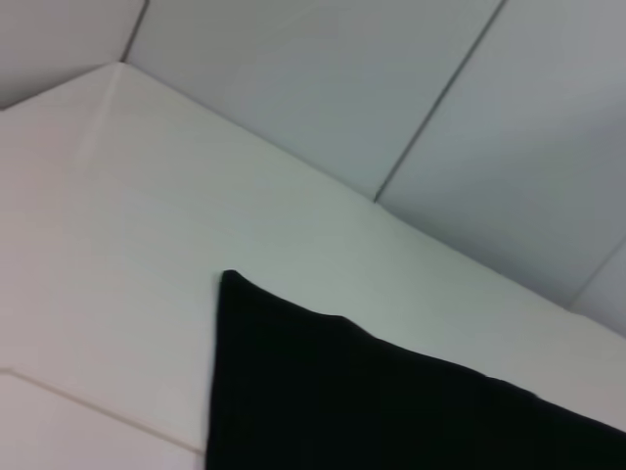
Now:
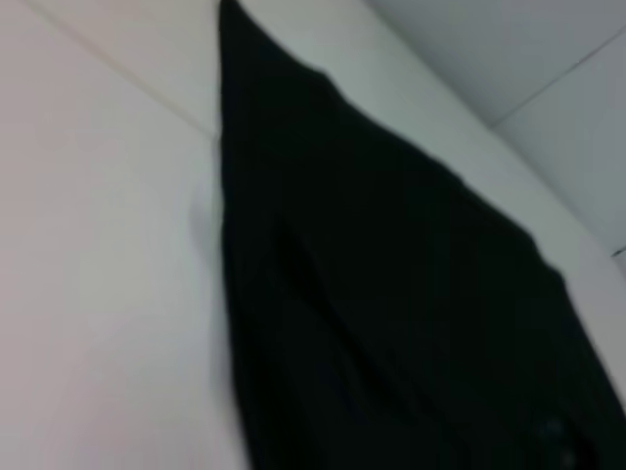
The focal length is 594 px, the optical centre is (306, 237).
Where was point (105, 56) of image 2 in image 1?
[63, 395]
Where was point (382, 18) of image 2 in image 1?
[416, 228]
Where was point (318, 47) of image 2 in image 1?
[336, 288]
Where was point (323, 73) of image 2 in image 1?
[340, 315]
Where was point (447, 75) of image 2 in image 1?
[500, 266]
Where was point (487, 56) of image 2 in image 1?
[536, 239]
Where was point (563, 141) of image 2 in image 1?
out of view
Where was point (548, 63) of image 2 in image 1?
[605, 232]
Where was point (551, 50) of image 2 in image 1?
[603, 219]
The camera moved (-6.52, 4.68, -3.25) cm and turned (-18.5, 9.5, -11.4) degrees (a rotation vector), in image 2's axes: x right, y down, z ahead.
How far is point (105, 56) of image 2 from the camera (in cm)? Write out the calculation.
Match in image 1: (63, 395)
Lens distortion: small
With the camera's turn undone = (63, 395) rotated by (18.5, -9.5, 11.4) degrees = (-65, 141)
Disparity in x = -65 - 105 = -170 px
Pixels from centre = -65 - 306 = -371 px
Depth = (focal length · move right - pixels from centre · move ahead) / disparity = (594 · (-6.52) - (-371) · (-3.25)) / (-170) = (-3872.88 - 1205.75) / (-170) = -5078.63 / (-170) = 29.9 cm
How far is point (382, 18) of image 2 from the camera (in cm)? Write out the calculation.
Match in image 1: (416, 228)
Lens distortion: small
With the camera's turn undone = (416, 228) rotated by (18.5, -9.5, 11.4) degrees = (339, 44)
Disparity in x = 339 - 382 = -43 px
Pixels from centre = 339 - 306 = 33 px
Depth = (focal length · move right - pixels from centre · move ahead) / disparity = (594 · (-6.52) - 33 · (-3.25)) / (-43) = (-3872.88 - (-107.25)) / (-43) = -3765.63 / (-43) = 87.6 cm
